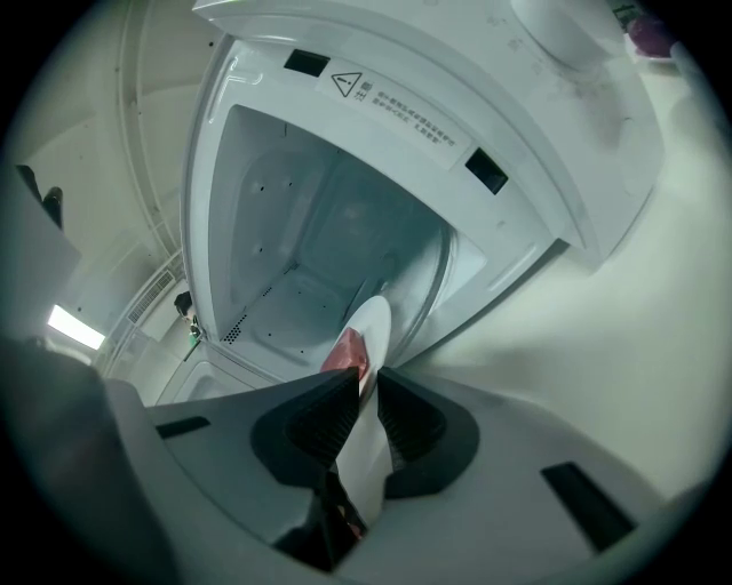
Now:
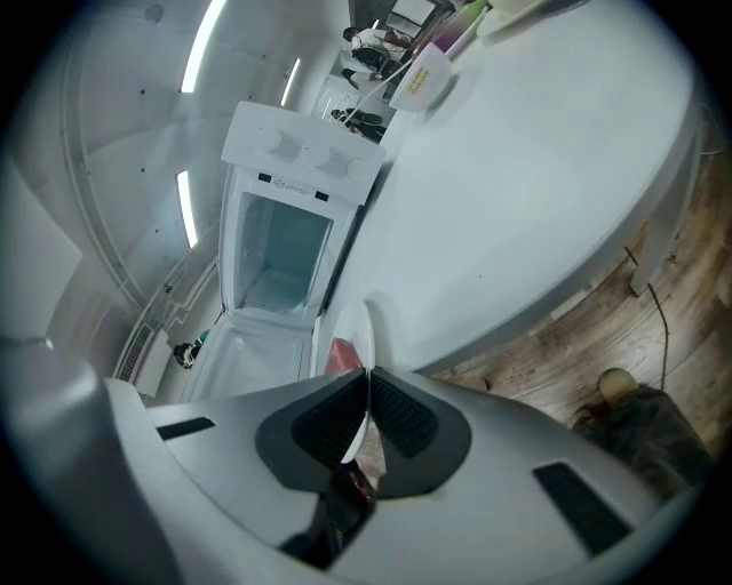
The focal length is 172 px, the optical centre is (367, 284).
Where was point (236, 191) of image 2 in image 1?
[220, 105]
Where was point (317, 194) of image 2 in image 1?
[475, 160]
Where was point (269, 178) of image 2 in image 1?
[320, 66]
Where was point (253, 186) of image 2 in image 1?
[264, 90]
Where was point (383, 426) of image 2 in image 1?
on the gripper
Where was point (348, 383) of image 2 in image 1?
on the gripper
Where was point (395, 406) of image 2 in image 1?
on the gripper
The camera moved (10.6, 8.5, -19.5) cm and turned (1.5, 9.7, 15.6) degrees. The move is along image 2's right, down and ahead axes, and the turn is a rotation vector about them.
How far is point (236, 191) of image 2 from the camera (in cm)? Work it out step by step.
Match in image 1: (220, 105)
Lens distortion: too large to triangulate
Estimated depth: about 23.2 cm
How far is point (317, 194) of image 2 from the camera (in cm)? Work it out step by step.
Match in image 1: (475, 160)
Lens distortion: too large to triangulate
Estimated depth: about 26.6 cm
